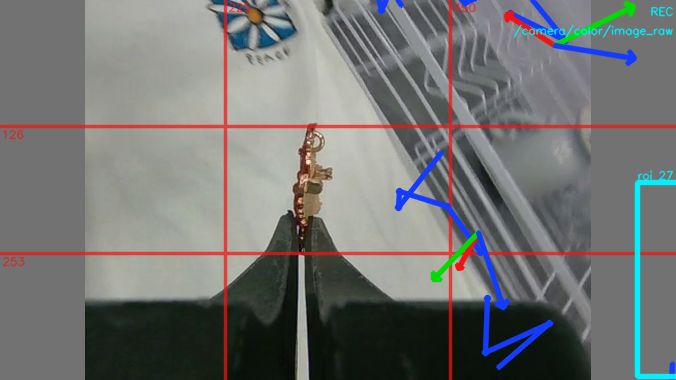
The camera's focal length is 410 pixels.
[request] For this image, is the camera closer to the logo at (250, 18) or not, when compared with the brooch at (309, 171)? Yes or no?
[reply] no
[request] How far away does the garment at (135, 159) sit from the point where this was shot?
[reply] 11.1 inches
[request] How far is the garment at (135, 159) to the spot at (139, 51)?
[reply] 3.7 inches
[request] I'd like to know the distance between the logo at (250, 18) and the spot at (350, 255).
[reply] 9.6 inches
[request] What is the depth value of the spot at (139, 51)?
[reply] 12.1 inches
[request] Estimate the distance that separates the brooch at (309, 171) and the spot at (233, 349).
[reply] 4.4 inches
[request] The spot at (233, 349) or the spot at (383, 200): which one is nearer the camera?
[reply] the spot at (233, 349)
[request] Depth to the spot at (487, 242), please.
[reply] 17.7 inches
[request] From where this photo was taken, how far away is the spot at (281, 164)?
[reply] 13.6 inches
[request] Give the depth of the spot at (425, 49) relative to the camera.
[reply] 12.7 inches
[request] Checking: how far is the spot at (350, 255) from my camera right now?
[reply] 14.0 inches
